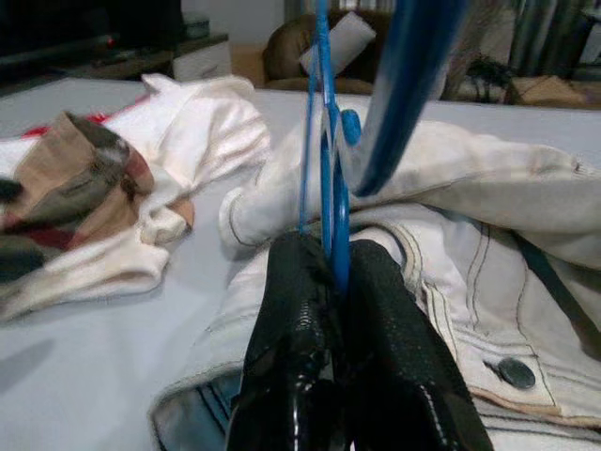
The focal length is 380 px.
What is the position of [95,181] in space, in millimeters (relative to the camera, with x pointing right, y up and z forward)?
(-153, 31, 290)

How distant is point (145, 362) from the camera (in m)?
0.22

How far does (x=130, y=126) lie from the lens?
0.37m

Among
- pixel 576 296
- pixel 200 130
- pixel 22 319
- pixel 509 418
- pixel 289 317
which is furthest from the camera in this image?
pixel 200 130

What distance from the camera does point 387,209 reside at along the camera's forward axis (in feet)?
0.79

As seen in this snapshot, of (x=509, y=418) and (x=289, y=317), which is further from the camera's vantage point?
(x=509, y=418)

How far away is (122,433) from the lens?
18.9 centimetres

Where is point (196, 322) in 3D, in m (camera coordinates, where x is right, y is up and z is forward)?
(-0.065, -0.064, 0.245)

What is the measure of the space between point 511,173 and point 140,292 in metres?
0.24

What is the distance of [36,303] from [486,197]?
287 millimetres

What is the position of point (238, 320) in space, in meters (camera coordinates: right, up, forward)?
(-0.027, -0.045, 0.176)

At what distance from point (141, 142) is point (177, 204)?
74 millimetres

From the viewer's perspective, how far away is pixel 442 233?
233 mm

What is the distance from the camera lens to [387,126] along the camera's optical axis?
52mm

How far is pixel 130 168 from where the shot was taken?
304 mm

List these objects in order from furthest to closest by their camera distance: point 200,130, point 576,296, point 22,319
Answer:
point 200,130 > point 22,319 > point 576,296

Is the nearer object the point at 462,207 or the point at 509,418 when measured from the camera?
the point at 509,418

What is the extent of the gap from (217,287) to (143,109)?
0.23m

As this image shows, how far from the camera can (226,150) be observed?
41.4cm

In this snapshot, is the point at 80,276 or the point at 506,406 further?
the point at 80,276

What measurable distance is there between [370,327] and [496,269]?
0.668 feet

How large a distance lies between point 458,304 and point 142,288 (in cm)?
20.3

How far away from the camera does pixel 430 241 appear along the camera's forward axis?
222mm
